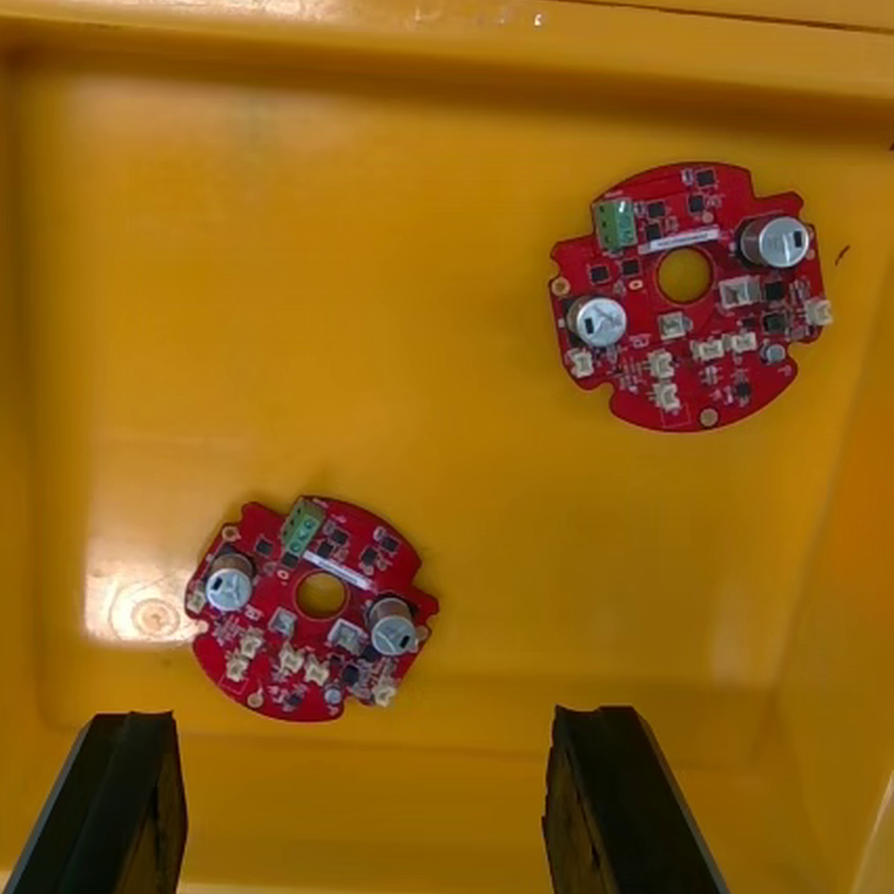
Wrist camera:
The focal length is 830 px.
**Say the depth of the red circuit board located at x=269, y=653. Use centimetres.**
31.5

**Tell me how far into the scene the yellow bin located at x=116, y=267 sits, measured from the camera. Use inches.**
11.1

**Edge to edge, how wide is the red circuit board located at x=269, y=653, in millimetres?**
90

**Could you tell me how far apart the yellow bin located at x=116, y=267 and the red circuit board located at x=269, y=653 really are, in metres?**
0.156

